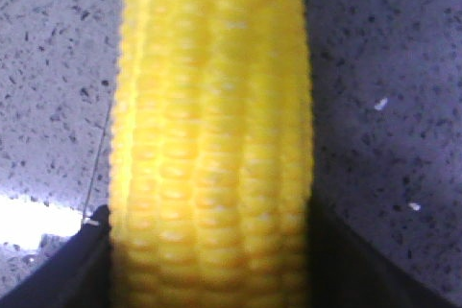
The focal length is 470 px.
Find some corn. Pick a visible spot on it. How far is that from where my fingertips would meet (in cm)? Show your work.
Where the fingertips would meet: at (214, 239), depth: about 11.7 cm
Corn: at (210, 159), depth: about 9.0 cm
Ahead = object depth - fingertip depth = 9.0 - 11.7 = -2.7 cm
Right of the fingertips: about -0.1 cm
Down from the fingertips: about -2.2 cm
Distance = sqrt(ahead^2 + right^2 + down^2) = sqrt((-2.7)^2 + (-0.1)^2 + (-2.2)^2) = 3.5 cm
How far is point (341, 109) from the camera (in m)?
0.139
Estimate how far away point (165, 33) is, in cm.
9.7
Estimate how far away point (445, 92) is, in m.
0.140
